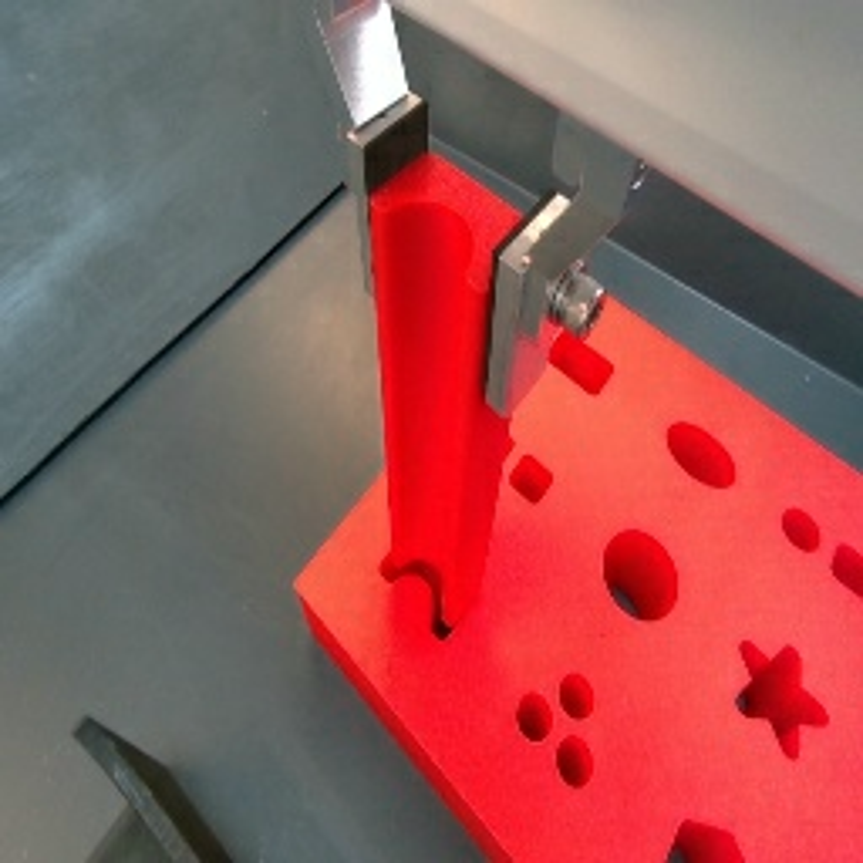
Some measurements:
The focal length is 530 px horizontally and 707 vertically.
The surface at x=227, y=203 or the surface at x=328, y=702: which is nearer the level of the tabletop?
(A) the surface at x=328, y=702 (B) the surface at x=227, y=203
(A)
